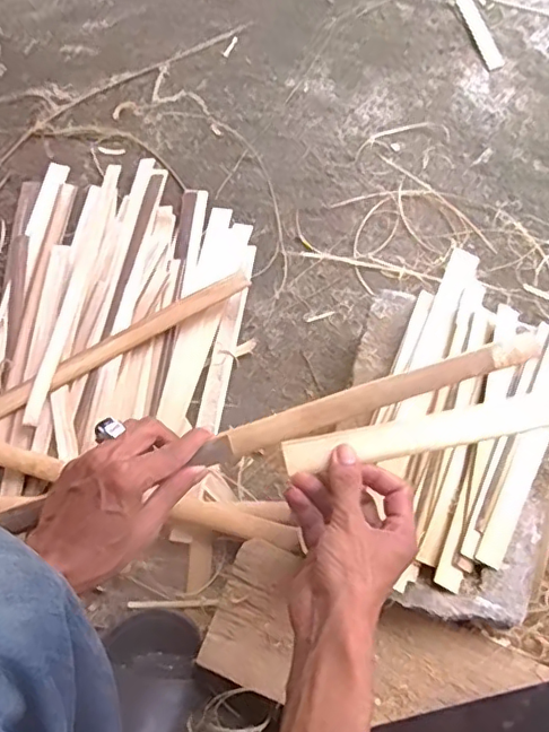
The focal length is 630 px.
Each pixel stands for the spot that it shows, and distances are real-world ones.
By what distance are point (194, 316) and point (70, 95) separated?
0.35 metres

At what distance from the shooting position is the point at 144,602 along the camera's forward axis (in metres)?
0.60

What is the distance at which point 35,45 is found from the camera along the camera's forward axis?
0.84 meters

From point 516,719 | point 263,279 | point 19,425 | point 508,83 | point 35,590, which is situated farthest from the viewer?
point 508,83

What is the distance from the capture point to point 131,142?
2.625ft

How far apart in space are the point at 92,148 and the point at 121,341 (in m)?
0.27

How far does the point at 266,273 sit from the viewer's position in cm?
73.8

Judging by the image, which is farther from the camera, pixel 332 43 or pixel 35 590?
pixel 332 43

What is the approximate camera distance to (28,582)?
227 mm

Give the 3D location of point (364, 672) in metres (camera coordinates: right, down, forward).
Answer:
(0.052, 0.177, 0.348)

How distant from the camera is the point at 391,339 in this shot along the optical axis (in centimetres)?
60.5

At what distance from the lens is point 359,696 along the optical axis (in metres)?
0.34

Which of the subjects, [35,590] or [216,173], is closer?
[35,590]

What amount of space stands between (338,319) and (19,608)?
0.55m

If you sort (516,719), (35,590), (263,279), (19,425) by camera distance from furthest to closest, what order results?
(263,279) > (19,425) > (516,719) > (35,590)

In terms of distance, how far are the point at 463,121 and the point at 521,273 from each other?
0.22 m

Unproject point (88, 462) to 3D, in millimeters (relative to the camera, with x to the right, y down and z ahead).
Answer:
(-126, 66, 421)

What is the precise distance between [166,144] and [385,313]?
1.229 feet

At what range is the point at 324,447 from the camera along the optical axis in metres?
0.46

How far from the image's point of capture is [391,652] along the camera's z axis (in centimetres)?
53.6

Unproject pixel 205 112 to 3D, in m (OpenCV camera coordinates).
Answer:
(-0.087, -0.310, 0.817)

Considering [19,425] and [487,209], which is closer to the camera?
[19,425]

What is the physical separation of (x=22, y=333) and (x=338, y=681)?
51.2 cm
